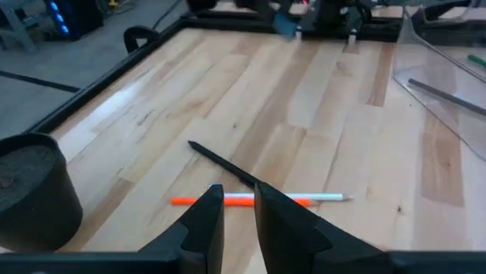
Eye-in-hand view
Prompt: Can you confirm the orange pencil lies to the right of the end effector?
1) Yes 2) No
Response: 2) No

Prompt: Along the approach vector, what's the offset from the TCP to the orange pencil?
1) 0.11 metres 2) 0.72 metres 3) 0.21 metres 4) 0.39 metres
Response: 3) 0.21 metres

Prompt: Vertical offset of the orange pencil w.r.t. gripper axis, gripper frame.
1) 0.13 metres up 2) 0.13 metres down
Response: 2) 0.13 metres down

